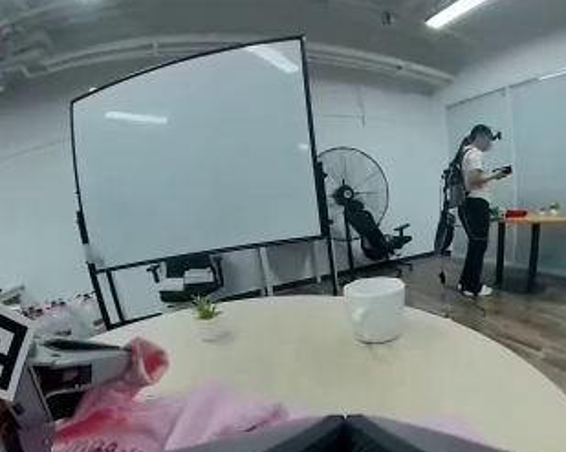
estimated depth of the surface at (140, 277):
2.93 meters
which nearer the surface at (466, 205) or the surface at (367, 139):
the surface at (466, 205)
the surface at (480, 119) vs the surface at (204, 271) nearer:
the surface at (204, 271)
